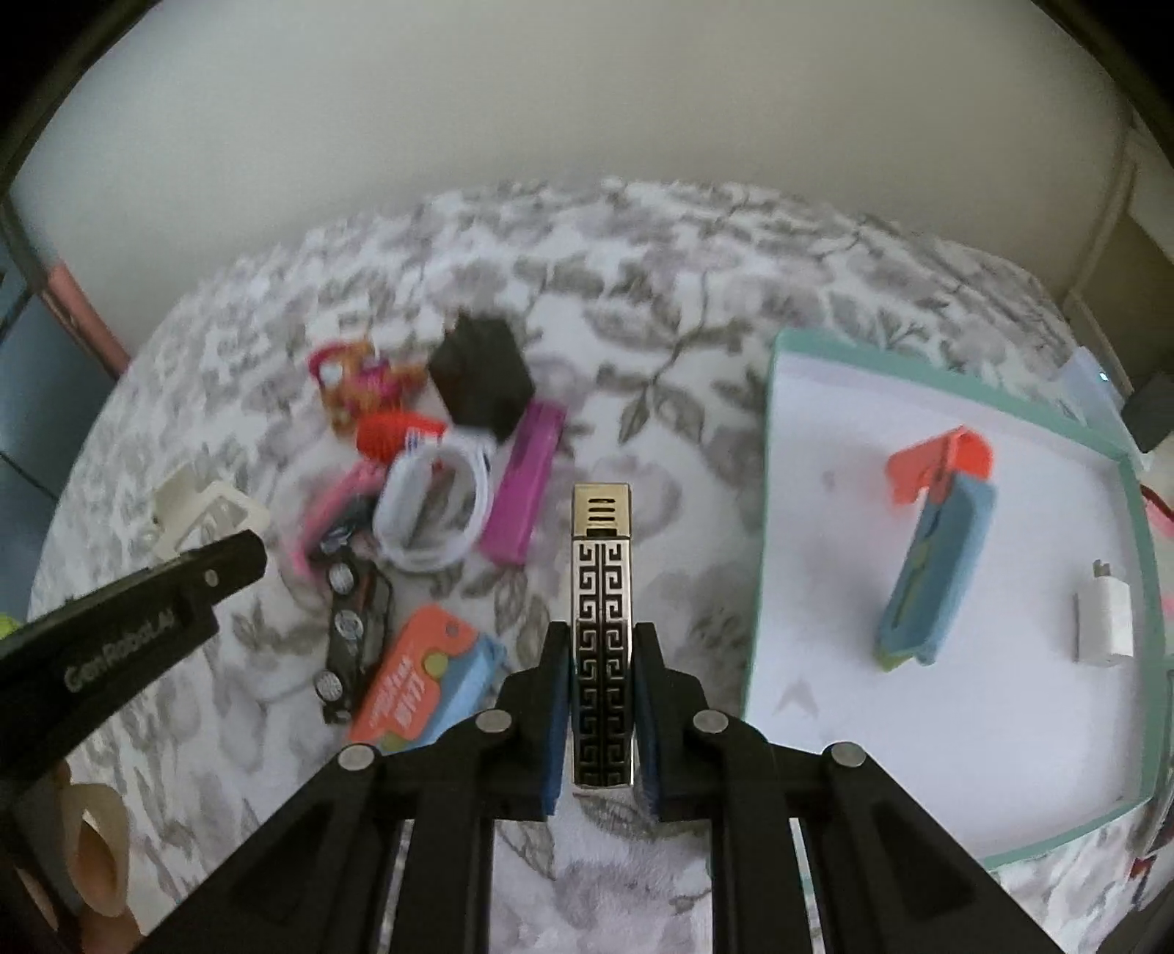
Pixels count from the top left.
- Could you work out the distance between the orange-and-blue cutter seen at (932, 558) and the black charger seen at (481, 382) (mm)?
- 190 mm.
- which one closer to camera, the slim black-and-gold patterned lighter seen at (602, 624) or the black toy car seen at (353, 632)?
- The slim black-and-gold patterned lighter.
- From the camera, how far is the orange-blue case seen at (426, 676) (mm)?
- 151 mm.
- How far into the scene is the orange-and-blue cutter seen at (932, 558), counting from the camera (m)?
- 0.121 m.
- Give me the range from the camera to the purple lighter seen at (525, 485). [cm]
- 19.5 cm.
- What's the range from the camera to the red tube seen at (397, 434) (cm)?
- 20.1 cm.
